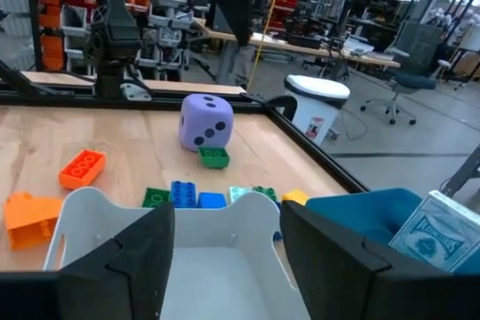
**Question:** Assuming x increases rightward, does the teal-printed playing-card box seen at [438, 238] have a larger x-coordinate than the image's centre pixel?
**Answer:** yes

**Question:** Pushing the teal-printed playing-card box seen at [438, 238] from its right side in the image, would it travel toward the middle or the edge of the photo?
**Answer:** the middle

